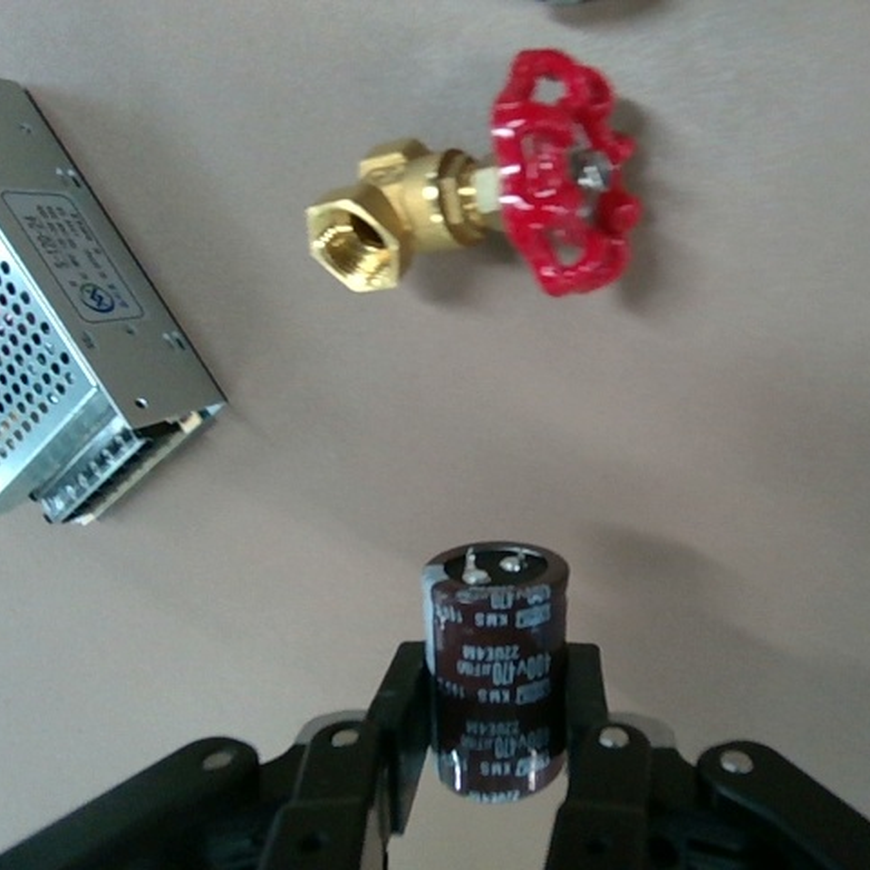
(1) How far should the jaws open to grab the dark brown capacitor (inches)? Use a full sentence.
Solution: The width of the dark brown capacitor is 1.1 inches.
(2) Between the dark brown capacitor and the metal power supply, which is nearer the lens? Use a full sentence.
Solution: Comparing the metal power supply with the dark brown capacitor, the nearer to the camera is the dark brown capacitor.
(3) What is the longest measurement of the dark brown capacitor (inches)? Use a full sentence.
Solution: In the real world, the longest dimension of the dark brown capacitor is about 2.1 inches.
